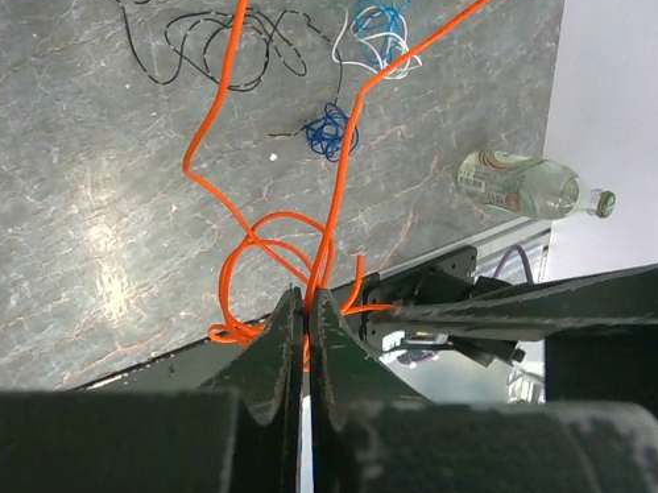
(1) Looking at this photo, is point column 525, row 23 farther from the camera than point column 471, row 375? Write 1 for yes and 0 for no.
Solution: 0
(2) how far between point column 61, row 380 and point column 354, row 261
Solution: 296 mm.
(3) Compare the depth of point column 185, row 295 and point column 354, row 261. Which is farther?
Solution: Point column 354, row 261.
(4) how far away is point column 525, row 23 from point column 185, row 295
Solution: 516 mm.
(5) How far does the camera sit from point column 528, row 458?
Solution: 32 mm.
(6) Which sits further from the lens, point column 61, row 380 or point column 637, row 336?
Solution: Point column 61, row 380.
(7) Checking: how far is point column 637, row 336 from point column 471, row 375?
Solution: 652 mm.
